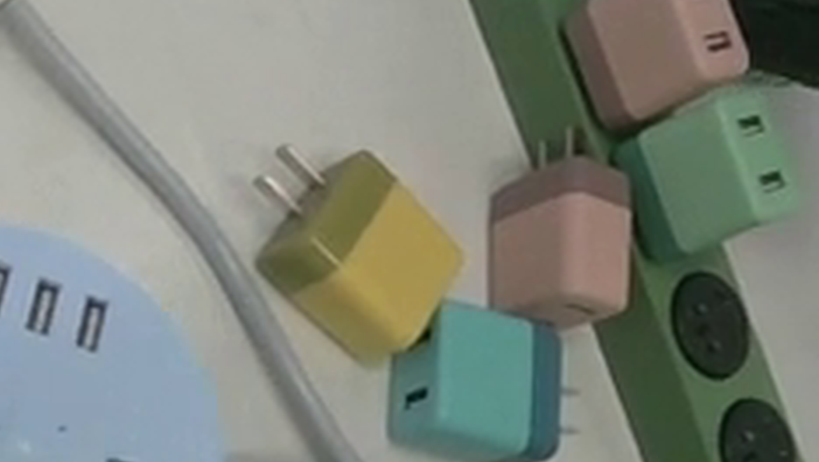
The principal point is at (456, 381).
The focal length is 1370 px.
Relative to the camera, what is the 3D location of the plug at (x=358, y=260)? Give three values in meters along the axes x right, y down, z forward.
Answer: (-0.026, -0.032, 0.370)
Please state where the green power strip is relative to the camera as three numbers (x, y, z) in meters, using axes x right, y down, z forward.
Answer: (0.074, -0.007, 0.440)
